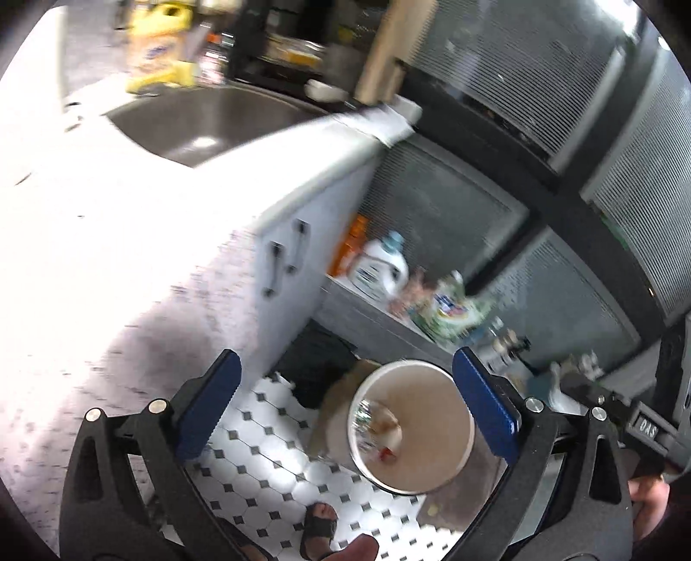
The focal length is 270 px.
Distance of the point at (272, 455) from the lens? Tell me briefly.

Close to 81.1 cm.

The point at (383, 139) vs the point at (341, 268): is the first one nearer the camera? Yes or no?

yes

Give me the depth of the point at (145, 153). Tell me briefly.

23.0 cm.

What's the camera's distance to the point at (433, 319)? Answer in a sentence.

Its depth is about 82.9 cm.

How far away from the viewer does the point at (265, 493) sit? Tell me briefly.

About 70.4 cm from the camera.

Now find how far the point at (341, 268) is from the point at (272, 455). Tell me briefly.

Estimated: 75.6 cm.

